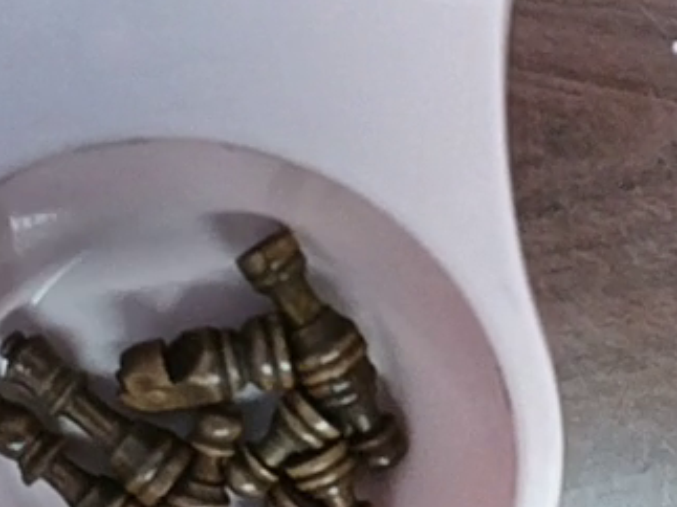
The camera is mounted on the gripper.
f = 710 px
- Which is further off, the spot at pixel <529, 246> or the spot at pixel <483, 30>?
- That's the spot at pixel <529, 246>.
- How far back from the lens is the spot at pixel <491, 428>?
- Roughly 0.125 m from the viewpoint.
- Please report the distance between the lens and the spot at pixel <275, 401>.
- It's roughly 0.152 m from the lens.
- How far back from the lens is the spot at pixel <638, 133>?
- Its depth is about 0.168 m.
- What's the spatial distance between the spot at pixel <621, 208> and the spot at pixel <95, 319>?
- 0.130 m or so.
